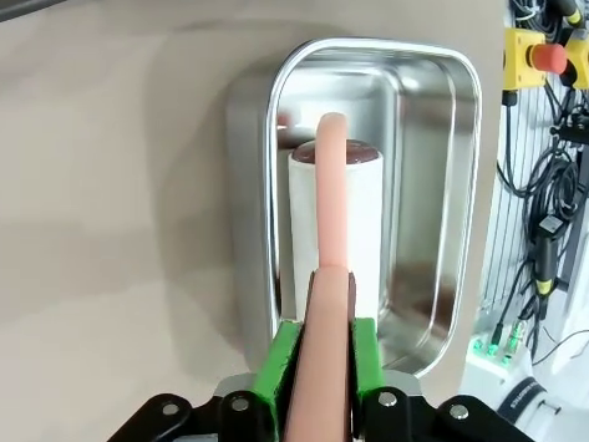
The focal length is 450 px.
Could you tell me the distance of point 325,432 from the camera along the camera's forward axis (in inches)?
4.07

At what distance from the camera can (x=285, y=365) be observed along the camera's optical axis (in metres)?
0.126

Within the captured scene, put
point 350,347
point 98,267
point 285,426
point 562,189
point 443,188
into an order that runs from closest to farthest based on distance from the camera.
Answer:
1. point 285,426
2. point 350,347
3. point 98,267
4. point 443,188
5. point 562,189

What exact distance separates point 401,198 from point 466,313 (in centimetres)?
16.6

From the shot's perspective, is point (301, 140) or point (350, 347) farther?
point (301, 140)

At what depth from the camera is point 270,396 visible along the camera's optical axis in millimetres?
109

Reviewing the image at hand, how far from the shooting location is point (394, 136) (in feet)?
0.845

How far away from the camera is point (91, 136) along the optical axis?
6.66 inches

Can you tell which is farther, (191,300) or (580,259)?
(580,259)

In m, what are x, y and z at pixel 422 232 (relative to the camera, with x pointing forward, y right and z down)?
(0.264, 0.077, 0.007)

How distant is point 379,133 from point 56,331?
7.86 inches

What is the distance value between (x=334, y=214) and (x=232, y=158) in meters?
0.061

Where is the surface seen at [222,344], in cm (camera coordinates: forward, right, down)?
(23.5, -3.9, 6.6)

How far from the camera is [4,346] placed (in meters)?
0.167

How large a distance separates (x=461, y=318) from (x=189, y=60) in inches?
12.19

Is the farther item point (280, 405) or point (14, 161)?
point (14, 161)

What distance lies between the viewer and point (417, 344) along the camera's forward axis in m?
0.267

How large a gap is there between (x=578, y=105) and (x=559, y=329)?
0.478 m

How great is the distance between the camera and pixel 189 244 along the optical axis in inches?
8.20

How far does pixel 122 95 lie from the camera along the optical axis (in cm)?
17.2

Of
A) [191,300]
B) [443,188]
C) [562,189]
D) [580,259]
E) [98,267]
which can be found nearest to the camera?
[98,267]

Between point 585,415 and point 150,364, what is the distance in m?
0.585

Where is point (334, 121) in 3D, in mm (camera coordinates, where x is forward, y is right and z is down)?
(158, 14, -36)
